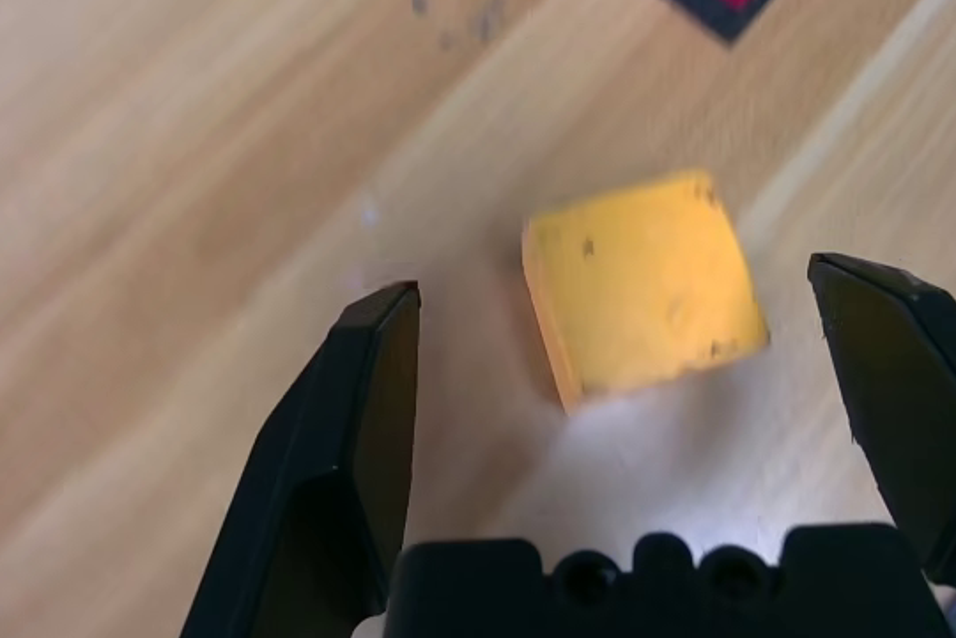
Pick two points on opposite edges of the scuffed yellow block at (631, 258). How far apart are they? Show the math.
Physical size ≈ 4.0 cm
Edge pixels: (611, 193), (668, 377)
Size in pixels = √((668 − 611)² + (377 − 193)²) = 193 px
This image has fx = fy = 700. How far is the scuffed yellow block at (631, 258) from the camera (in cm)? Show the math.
Depth = focal length × physical size / size in pixels = 700 × 4.0 / 193 = 14.5 cm
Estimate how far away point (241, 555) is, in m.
0.069
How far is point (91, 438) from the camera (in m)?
0.167
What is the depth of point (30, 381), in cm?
17.0
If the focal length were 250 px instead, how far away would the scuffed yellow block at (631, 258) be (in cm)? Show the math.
Depth = focal length × physical size / size in pixels = 250 × 4.0 / 193 = 5.2 cm
